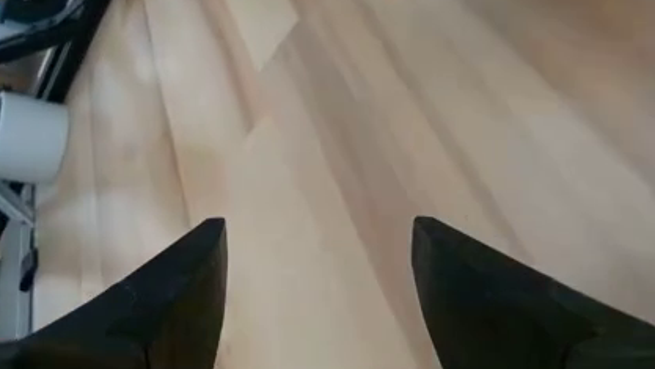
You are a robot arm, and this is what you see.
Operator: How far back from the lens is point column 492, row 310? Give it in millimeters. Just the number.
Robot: 79
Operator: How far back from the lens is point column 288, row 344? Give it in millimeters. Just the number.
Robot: 227
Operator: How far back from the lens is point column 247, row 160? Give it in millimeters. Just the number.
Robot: 276
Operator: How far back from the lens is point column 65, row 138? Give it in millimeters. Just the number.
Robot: 556
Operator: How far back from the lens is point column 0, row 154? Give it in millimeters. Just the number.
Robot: 522
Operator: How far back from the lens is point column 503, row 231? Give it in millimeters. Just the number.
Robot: 165
